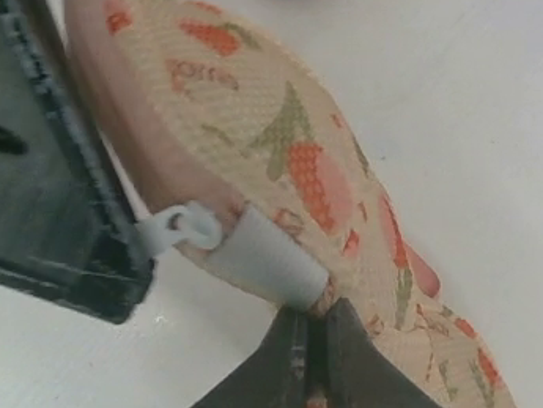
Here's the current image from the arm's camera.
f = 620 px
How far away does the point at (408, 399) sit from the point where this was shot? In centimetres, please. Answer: 8.3 cm
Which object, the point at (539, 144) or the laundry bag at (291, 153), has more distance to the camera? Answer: the point at (539, 144)
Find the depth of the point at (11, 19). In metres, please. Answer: 0.097 m
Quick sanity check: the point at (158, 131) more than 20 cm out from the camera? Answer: no
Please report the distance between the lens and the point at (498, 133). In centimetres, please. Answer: 37.5 cm
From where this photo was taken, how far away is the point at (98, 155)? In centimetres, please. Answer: 10.7 cm
